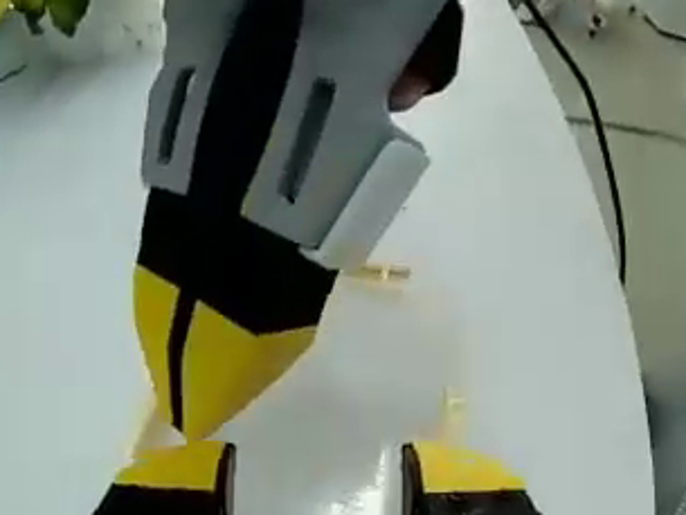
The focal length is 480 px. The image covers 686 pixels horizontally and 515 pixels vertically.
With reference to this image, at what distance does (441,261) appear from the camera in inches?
11.89

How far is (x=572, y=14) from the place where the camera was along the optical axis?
2490mm

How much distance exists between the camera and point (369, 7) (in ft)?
0.298

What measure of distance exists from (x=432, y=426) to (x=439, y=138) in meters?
0.248

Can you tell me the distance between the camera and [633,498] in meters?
0.195

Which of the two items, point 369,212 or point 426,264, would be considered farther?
point 426,264

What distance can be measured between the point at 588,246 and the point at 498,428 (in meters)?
0.156

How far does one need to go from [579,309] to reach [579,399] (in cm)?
6.3

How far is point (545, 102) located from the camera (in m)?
0.434

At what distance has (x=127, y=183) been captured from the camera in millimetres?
359

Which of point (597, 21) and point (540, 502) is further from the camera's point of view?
point (597, 21)

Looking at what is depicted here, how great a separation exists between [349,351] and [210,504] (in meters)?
0.181

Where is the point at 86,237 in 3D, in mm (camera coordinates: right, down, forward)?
(-191, -13, 320)

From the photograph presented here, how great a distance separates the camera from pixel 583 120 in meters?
1.742

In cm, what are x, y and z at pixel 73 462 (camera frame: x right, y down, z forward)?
(-14.4, 11.4, 21.1)

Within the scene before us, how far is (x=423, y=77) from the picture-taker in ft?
0.350

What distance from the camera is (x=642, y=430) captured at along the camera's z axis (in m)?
0.219

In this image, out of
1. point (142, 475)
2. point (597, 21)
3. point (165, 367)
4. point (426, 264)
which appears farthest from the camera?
point (597, 21)

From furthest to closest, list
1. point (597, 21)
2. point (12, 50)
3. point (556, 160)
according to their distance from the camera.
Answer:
point (597, 21) > point (12, 50) > point (556, 160)

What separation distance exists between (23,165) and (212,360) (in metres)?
0.403

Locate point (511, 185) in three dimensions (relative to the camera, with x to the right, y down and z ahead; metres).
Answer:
(0.131, -0.054, 0.350)

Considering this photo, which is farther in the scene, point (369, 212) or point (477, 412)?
point (477, 412)

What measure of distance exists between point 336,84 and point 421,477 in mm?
88
